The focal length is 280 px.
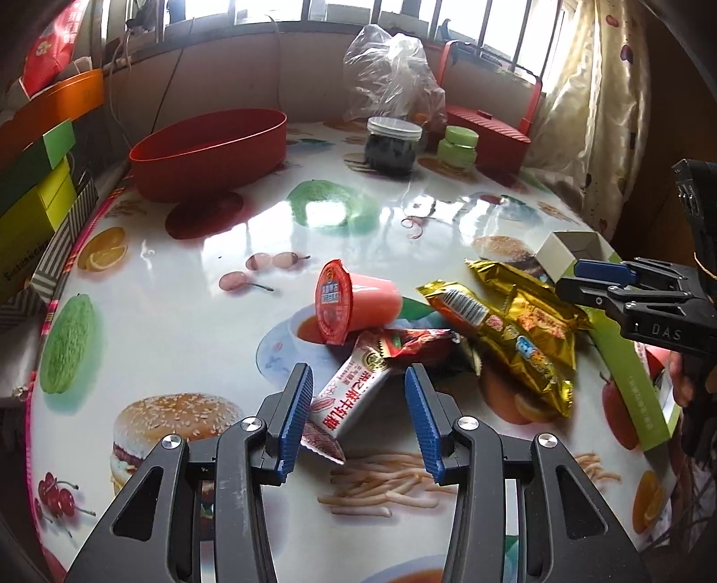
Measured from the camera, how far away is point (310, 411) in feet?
0.390

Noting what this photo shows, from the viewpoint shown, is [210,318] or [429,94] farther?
[429,94]

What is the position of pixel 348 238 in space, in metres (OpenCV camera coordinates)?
(-0.006, -0.052, 0.223)

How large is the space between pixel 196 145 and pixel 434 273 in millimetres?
402

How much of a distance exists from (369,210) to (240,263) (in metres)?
0.130

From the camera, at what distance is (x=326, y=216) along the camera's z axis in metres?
0.239

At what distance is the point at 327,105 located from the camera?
0.441 m

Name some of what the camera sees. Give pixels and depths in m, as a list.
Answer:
- white-and-red packet (353, 394): 0.124 m
- pink jelly cup (353, 306): 0.141 m
- printed table (187, 251): 0.193 m

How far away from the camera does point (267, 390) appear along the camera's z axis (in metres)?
0.138

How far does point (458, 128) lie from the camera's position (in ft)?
1.098

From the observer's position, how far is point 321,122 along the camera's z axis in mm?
451

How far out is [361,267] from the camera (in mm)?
204

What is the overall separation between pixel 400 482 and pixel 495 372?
9.3 centimetres

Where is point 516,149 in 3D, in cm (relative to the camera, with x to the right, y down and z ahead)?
(29.2, -27.6, 38.3)

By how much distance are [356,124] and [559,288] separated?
0.470m

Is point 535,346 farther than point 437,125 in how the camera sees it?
No

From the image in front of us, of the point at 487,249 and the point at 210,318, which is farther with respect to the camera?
the point at 487,249

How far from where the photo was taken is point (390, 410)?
0.459 feet
